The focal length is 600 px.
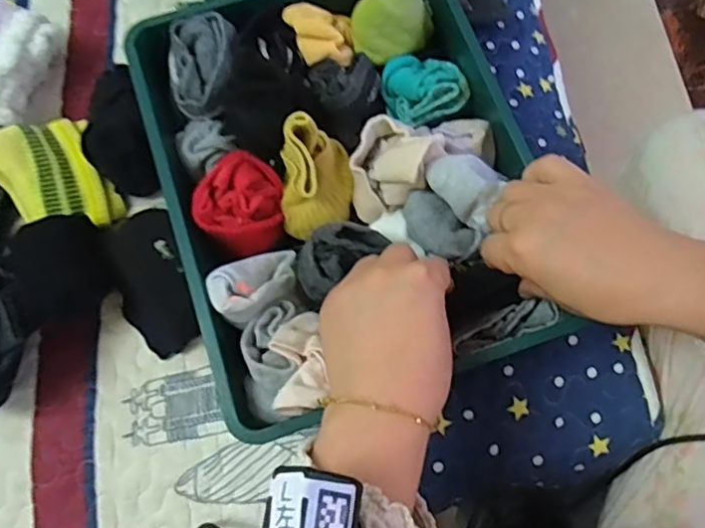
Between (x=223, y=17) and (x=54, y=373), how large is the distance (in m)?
0.282

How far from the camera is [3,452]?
0.439 meters

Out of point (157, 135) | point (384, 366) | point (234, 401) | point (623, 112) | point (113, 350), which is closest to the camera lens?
point (384, 366)

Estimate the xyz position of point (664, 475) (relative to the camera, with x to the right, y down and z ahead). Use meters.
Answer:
(0.225, 0.153, 0.413)

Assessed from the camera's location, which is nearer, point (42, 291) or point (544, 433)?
point (544, 433)

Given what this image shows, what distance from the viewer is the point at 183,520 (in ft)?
1.407

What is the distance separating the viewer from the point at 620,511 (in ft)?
1.430

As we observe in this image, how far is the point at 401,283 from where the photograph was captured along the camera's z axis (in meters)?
0.307

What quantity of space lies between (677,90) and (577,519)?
76.7 cm

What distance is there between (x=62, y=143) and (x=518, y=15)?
40.8 centimetres

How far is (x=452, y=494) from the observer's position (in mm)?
417

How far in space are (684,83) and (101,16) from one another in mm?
915

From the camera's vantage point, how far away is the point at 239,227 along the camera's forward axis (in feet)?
1.308

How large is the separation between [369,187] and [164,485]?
248mm

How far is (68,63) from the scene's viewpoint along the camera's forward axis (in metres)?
0.534

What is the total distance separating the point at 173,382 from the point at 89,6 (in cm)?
35.2

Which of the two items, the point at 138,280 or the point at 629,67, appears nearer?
the point at 138,280

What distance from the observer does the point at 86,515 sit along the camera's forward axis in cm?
43.1

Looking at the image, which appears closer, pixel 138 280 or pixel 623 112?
pixel 138 280

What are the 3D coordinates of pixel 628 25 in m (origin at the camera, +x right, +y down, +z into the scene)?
(0.512, -0.443, 1.039)

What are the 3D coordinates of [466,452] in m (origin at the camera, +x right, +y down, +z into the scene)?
(0.080, 0.131, 0.413)

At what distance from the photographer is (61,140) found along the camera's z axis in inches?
18.82

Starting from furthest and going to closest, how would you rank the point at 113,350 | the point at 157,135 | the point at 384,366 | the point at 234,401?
1. the point at 113,350
2. the point at 157,135
3. the point at 234,401
4. the point at 384,366
